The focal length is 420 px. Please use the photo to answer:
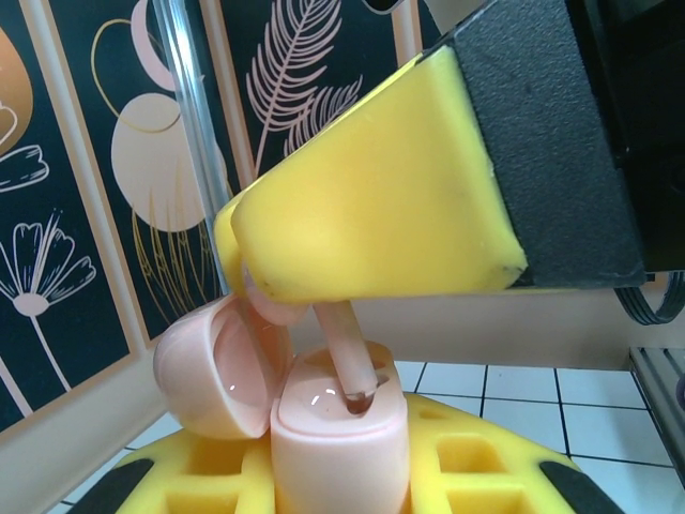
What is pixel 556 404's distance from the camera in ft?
1.866

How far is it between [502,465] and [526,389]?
0.621m

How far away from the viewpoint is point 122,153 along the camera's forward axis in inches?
27.39

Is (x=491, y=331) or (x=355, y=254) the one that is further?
(x=491, y=331)

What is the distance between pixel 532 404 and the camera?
577 mm

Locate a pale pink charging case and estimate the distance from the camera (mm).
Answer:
(336, 428), 57 mm

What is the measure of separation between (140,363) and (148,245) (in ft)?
0.657

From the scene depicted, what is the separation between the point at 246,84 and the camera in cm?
78.7

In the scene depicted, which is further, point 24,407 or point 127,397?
point 127,397

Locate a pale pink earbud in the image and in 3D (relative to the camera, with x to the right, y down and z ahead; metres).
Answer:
[348,359], at (0.001, 0.016, 0.067)

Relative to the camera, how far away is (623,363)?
2.231ft

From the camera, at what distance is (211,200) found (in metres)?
0.867

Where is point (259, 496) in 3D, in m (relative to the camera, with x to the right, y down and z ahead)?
(-0.011, 0.032, 0.057)

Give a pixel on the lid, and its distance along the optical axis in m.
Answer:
(210, 369), 0.060 m

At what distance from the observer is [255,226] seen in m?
0.060

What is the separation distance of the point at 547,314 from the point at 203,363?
2.445ft

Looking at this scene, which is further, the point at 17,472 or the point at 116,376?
the point at 116,376

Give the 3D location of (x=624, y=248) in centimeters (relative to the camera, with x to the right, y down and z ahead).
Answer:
(4.5, -0.2, 6.6)

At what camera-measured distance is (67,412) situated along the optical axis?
0.589m

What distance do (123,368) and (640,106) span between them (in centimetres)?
74.9
